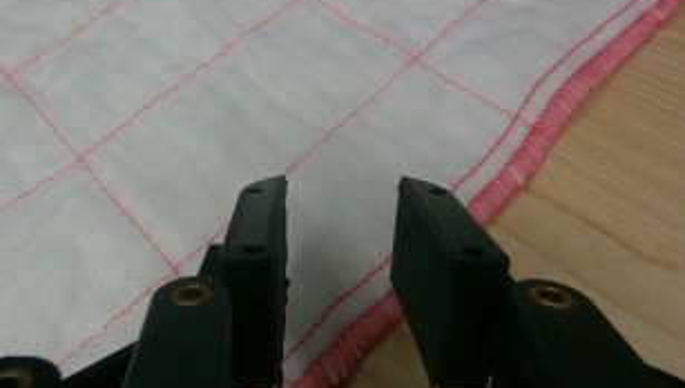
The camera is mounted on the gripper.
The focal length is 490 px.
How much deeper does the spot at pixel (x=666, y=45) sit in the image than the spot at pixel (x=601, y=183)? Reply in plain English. Around 2.8 centimeters deeper.
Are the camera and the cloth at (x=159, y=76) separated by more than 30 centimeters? No.
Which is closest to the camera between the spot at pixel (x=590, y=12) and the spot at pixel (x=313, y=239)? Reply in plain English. Going with the spot at pixel (x=313, y=239).
